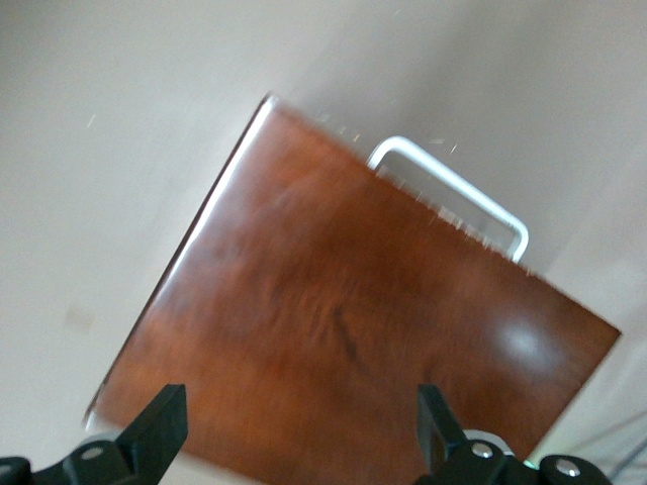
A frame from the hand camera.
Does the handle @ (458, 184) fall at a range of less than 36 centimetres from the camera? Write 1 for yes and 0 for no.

0

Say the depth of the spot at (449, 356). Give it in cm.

The camera is separated from the spot at (449, 356) by 30.3 centimetres.

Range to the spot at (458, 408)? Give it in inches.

From where the picture was taken, the spot at (458, 408) is about 12.4 inches away.

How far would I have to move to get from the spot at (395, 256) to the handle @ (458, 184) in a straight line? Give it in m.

The spot at (395, 256) and the handle @ (458, 184) are 0.256 metres apart.

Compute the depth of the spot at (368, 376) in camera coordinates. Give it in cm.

The camera is separated from the spot at (368, 376) by 29.7 centimetres.

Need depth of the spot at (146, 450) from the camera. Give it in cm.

The camera is separated from the spot at (146, 450) by 11.8 centimetres.

